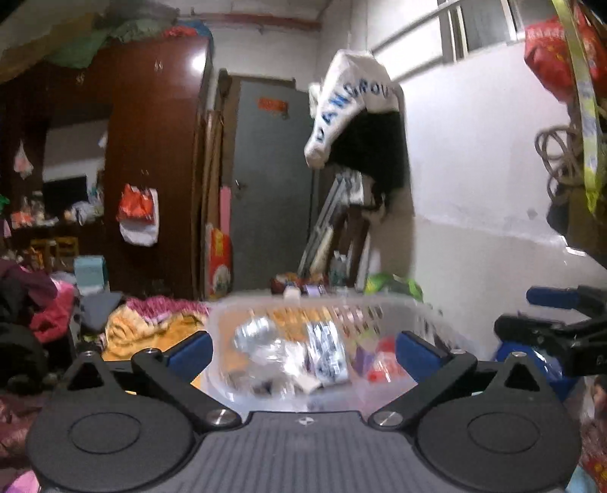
- farther from viewpoint point (106, 181) vs point (232, 40): point (232, 40)
- point (182, 231) vs point (356, 326) farther: point (182, 231)
- camera range to point (243, 179) (m): 2.45
- line length point (158, 107) to point (106, 181) (m): 0.73
- point (158, 107) compared to point (290, 108), nearer: point (158, 107)
- Euclidean point (243, 179)–point (356, 326) (m): 2.34
